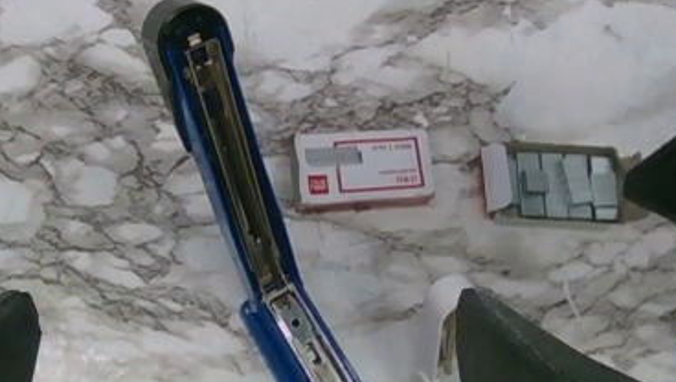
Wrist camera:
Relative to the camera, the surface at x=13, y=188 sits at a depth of 38 centimeters.
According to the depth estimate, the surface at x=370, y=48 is 43 centimeters from the camera.
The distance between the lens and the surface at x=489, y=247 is 41 centimeters.
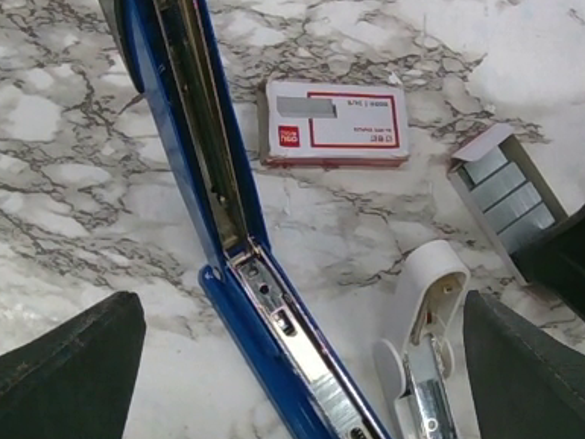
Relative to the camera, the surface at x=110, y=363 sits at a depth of 13 centimeters.
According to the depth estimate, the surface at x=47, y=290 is 27 centimeters from the camera.
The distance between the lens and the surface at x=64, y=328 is 12 centimeters.
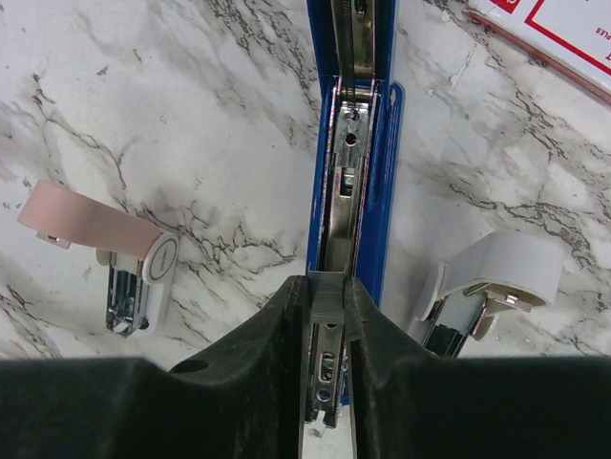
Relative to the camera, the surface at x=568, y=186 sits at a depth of 16 centimeters.
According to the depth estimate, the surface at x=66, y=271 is 23 centimeters from the camera.
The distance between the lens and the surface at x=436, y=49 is 16 centimeters.
